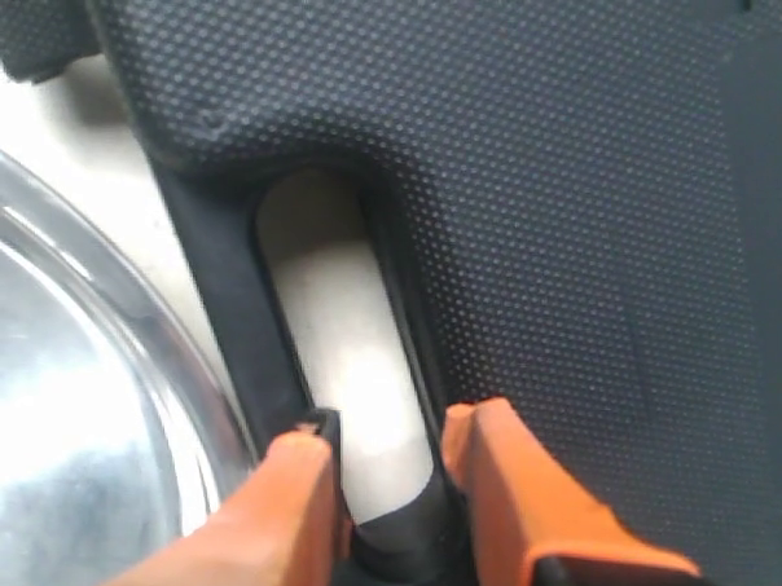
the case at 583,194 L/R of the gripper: right
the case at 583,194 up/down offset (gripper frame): 1.7 in up
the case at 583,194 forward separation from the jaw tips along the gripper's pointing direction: 0.9 in
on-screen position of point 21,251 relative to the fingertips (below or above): above
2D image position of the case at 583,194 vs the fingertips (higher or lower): higher
